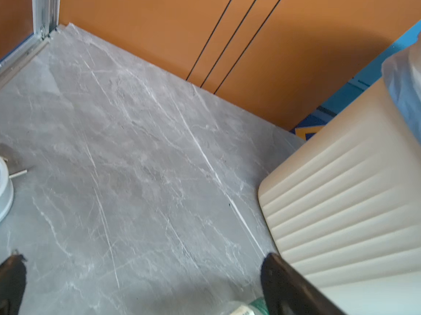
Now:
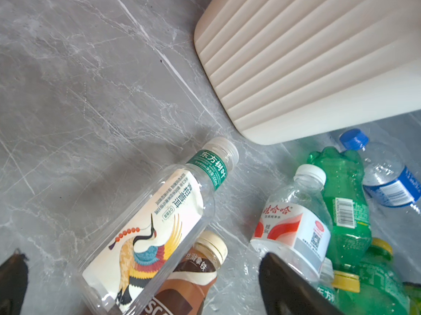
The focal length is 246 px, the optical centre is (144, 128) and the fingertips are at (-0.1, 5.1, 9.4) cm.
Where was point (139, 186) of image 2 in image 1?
[201, 313]
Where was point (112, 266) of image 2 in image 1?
out of view
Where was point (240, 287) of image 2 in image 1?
out of view
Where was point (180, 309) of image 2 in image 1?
out of view
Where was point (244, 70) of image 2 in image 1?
[303, 233]
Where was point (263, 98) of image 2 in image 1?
[323, 263]
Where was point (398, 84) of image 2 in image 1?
out of view
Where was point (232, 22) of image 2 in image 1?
[294, 191]
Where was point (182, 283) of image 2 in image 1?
out of view
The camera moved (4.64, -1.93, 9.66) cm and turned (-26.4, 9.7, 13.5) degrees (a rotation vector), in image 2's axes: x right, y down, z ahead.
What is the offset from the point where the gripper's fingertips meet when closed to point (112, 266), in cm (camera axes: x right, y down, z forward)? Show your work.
In image 1: out of view, so can't triangulate
Depth ≈ 17.4 cm
Right of the camera ≈ -2.3 cm
Down from the camera ≈ 9.1 cm
From the fingertips = (right, down, depth) − fingertips = (-2.3, 9.1, 17.4) − (-0.1, 5.1, 9.4) = (-2.2, 4.0, 8.0) cm
Would the fingertips close on that exact spot? no
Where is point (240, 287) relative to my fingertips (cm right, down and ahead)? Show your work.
In image 1: out of view, so can't triangulate
Depth ≈ 27.8 cm
Right of the camera ≈ 10.9 cm
Down from the camera ≈ 16.9 cm
From the fingertips = (right, down, depth) − fingertips = (10.9, 16.9, 27.8) − (-0.1, 5.1, 9.4) = (11.0, 11.8, 18.4) cm
Would the fingertips close on that exact spot? no
